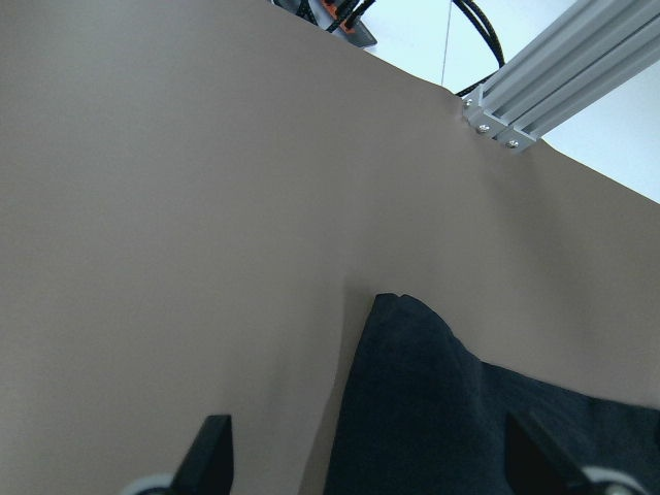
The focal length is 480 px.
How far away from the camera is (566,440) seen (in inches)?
13.39

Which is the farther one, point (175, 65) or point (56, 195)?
point (175, 65)

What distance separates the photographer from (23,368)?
8.99 inches

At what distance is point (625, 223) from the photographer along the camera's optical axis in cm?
46.8

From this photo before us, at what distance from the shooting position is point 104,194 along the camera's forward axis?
27.0cm

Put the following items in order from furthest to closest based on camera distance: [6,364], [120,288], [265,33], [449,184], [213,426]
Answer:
1. [449,184]
2. [265,33]
3. [120,288]
4. [6,364]
5. [213,426]

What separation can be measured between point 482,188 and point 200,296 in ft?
0.810

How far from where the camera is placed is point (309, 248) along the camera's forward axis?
31.4 cm

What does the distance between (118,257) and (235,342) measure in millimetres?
80

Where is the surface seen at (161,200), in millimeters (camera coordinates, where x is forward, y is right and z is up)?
(283, -100, 29)

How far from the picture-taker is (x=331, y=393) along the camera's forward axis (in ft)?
0.953

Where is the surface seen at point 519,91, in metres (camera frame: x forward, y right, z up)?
(0.365, 0.144, 0.121)

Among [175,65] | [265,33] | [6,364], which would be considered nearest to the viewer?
[6,364]

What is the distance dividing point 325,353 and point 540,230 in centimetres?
23.1

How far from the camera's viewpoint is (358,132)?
0.361m

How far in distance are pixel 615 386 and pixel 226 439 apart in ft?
1.237

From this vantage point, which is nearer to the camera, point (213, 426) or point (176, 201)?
point (213, 426)

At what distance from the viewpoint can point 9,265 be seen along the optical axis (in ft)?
0.786

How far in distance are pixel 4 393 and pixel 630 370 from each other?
1.483 feet

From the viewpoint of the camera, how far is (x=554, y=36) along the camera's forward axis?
0.331 m

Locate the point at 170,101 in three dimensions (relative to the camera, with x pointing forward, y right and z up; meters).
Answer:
(0.305, -0.102, 0.095)

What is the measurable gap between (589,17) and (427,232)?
174 mm
